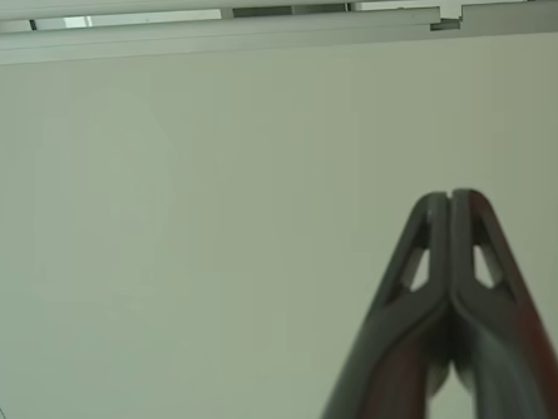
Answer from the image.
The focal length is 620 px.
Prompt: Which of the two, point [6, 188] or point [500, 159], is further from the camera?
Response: point [6, 188]

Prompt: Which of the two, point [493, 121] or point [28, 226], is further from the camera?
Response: point [28, 226]

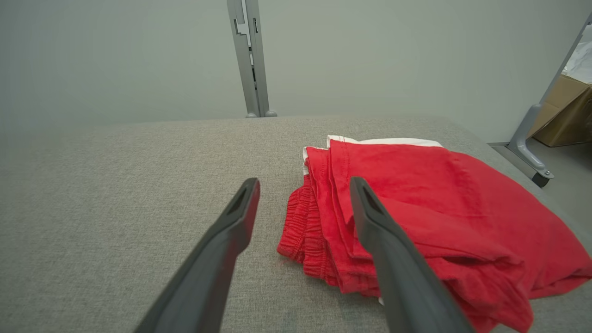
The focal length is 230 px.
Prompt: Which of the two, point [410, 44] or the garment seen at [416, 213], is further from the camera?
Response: point [410, 44]

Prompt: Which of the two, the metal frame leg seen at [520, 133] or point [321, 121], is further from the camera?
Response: the metal frame leg seen at [520, 133]

